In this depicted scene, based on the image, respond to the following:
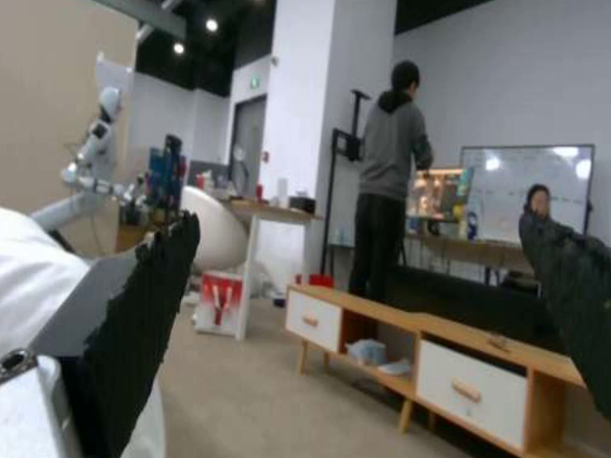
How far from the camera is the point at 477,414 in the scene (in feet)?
4.57

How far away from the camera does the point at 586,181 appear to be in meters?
3.65

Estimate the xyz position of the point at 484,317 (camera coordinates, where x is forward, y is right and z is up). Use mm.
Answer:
(1654, 772, -287)

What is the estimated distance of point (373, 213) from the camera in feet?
8.57

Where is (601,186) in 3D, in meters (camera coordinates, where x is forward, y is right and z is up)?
(3.641, 2.897, 0.312)

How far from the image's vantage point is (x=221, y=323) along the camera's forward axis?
2610mm

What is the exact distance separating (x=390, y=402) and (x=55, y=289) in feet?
5.79

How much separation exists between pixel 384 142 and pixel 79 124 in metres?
2.54

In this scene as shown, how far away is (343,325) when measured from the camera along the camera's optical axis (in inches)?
77.56

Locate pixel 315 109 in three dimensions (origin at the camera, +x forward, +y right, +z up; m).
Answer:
(4.142, 0.095, 0.962)

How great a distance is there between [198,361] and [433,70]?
441.7 cm

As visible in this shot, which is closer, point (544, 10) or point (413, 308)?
point (413, 308)

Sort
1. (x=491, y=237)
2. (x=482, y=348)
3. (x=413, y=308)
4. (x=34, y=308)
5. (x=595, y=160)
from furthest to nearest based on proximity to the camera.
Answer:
(x=595, y=160), (x=491, y=237), (x=413, y=308), (x=482, y=348), (x=34, y=308)

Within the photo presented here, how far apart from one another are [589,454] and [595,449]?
0.079 ft

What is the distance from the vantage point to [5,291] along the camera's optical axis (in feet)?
1.62

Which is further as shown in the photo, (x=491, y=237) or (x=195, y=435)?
(x=491, y=237)

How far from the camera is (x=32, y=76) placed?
3.19 metres

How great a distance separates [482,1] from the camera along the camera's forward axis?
15.497 feet

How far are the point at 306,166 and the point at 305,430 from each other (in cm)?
278.5

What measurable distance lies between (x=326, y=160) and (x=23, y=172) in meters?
2.59

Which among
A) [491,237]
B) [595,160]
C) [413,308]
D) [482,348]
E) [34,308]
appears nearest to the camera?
[34,308]

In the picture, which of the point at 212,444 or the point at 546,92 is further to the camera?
the point at 546,92

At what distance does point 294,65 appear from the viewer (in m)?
4.52
